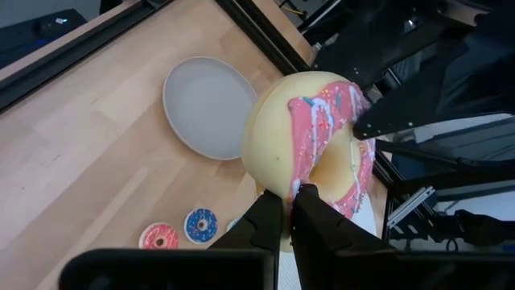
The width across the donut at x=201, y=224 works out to 5 cm.
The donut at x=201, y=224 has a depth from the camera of 37 cm.
